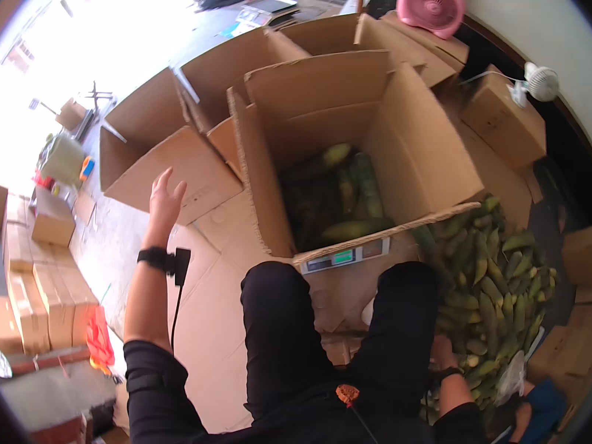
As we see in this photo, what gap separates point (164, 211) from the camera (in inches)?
13.88

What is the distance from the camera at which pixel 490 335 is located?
60.8cm

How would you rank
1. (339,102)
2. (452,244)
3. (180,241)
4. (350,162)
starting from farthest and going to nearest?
(180,241) > (452,244) > (350,162) > (339,102)

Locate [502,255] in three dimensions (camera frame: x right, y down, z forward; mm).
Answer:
(936, 153, 712)

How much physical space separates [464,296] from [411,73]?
0.840 m

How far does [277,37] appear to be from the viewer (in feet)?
1.666

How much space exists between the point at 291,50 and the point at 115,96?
1.848 m

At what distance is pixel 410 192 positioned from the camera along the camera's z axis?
1.706 ft

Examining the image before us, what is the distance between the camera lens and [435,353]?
0.433 m

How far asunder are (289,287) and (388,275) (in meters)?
0.208

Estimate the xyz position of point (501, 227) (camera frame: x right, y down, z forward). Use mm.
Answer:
(1015, 30, 784)

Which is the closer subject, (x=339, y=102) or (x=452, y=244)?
(x=339, y=102)

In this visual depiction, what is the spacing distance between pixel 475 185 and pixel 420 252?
604 mm

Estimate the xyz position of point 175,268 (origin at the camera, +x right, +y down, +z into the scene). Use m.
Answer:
(-0.212, 0.082, 0.355)

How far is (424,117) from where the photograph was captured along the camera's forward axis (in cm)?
35.6

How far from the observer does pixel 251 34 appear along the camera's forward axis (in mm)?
524

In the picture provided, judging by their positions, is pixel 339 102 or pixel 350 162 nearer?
pixel 339 102

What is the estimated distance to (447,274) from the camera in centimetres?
75.4

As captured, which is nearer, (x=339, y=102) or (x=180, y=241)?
(x=339, y=102)

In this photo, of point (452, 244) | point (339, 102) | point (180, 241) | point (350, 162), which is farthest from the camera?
point (180, 241)

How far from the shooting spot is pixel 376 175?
0.699 meters

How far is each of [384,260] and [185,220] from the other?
856 mm

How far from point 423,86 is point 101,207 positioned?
5.503ft
